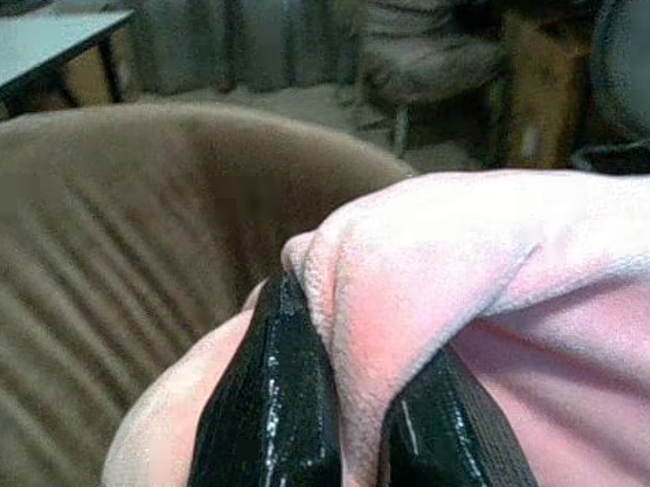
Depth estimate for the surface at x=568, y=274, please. The camera sees the surface at x=568, y=274 at a depth of 9 cm.
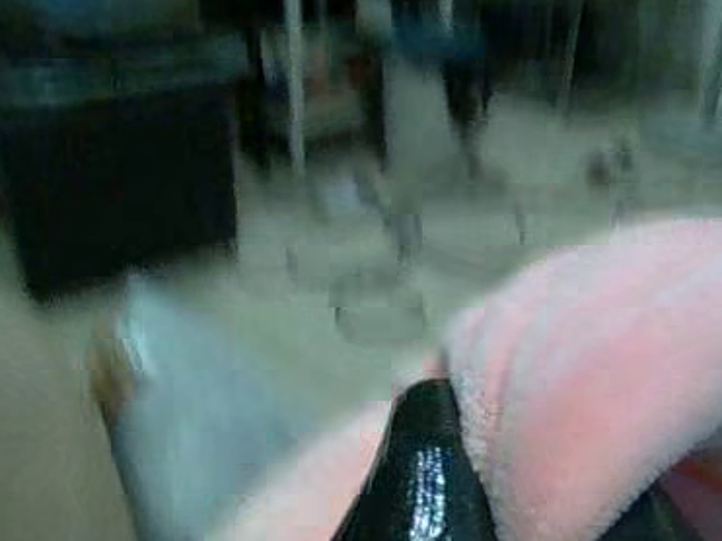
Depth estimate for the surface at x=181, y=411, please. The camera sees the surface at x=181, y=411 at a depth of 46 cm.
